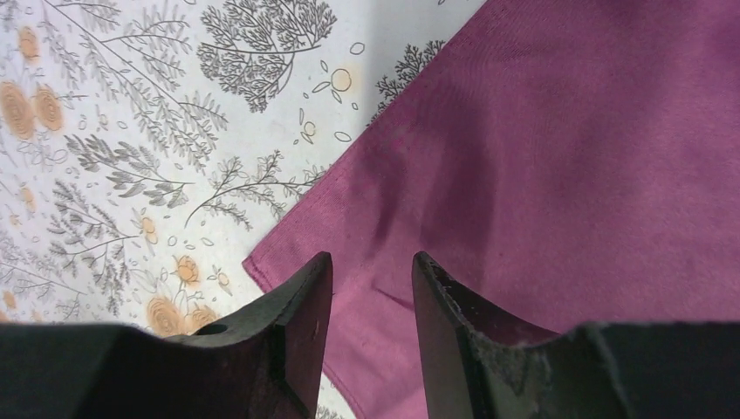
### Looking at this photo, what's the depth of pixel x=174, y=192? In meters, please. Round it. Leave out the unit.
0.21

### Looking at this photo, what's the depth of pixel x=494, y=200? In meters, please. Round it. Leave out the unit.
0.14

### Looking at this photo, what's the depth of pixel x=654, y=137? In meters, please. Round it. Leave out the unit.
0.11

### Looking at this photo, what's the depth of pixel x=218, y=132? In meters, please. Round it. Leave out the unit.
0.19

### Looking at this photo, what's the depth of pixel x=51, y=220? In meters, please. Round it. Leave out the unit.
0.28

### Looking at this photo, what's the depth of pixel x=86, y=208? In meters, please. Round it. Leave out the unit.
0.26

